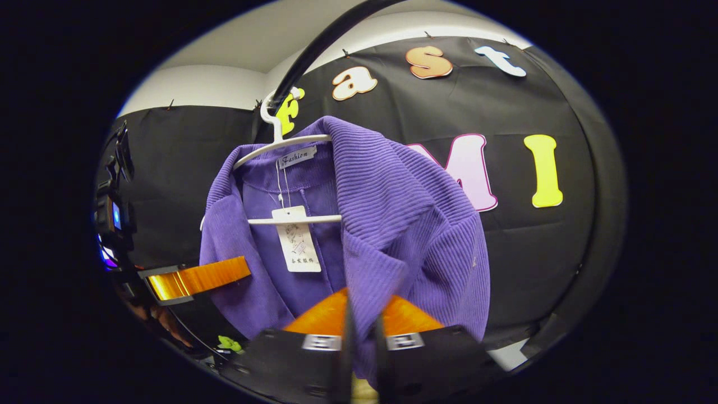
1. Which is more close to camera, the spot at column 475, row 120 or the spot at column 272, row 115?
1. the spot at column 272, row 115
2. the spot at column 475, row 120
1.
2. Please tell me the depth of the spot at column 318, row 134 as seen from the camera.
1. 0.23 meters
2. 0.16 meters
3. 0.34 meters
2.
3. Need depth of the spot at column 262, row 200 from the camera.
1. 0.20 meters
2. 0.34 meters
1.
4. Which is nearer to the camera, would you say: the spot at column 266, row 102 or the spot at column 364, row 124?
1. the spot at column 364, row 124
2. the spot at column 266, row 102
2.
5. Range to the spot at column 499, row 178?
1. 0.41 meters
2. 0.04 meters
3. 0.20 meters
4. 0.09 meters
1.
